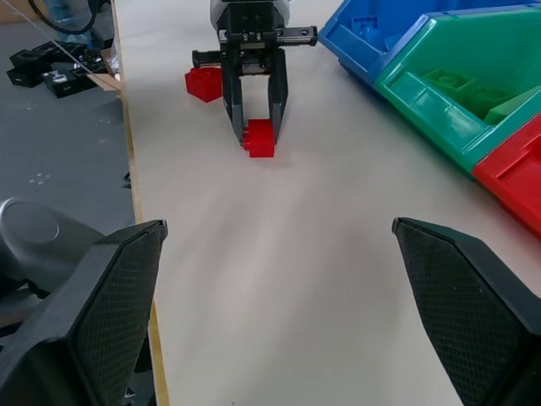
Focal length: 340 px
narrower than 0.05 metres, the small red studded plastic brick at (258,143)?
Yep.

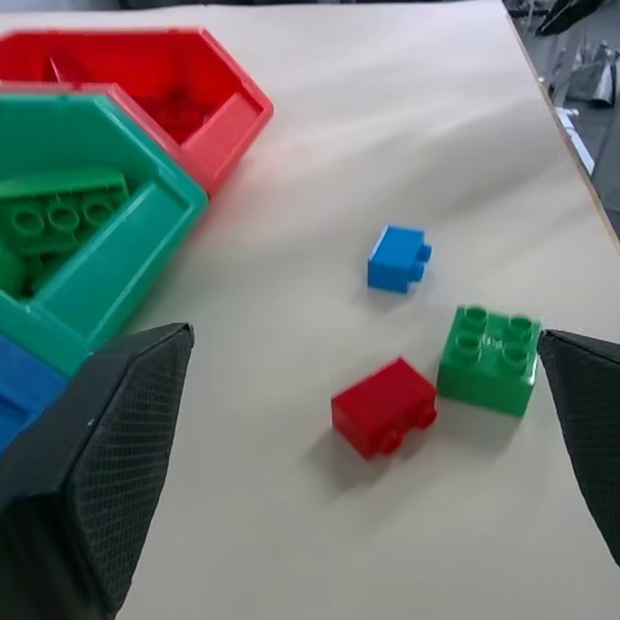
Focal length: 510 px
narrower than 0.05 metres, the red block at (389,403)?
Yep.

